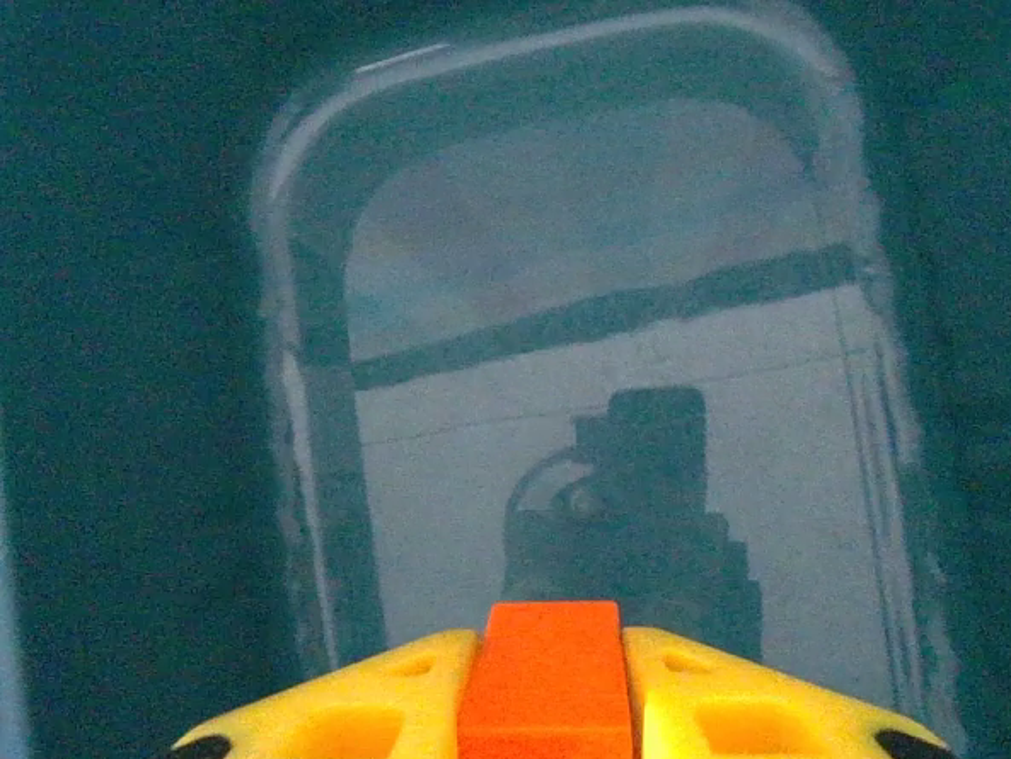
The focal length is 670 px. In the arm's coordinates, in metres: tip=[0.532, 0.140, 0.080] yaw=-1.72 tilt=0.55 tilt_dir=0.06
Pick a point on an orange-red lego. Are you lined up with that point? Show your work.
Orange-red lego: pixel (548, 724)
Where the gripper would land: (548, 664)
Offset right in the picture ≈ 0.003 m
Offset up in the picture ≈ -0.001 m
Picture right, in the arm's axes = (cos(yaw), sin(yaw)) = (cos(-1.72), sin(-1.72)) = (-0.149, -0.989)
Picture up, in the arm's axes = (-sin(yaw), cos(yaw)) = (0.989, -0.149)
Move = offset right × picture right + offset up × picture up = 0.003 × (-0.149, -0.989) + (-0.001) × (0.989, -0.149) = (-0.001, -0.003) m
Target = tip + move = (0.532, 0.140) + (-0.001, -0.003) = (0.531, 0.137) m
Distance to move = √((-0.001)² + (-0.003)²) = 0.003 m
Lined up (within 0.02 m)? 0.003 < 0.02, so yes
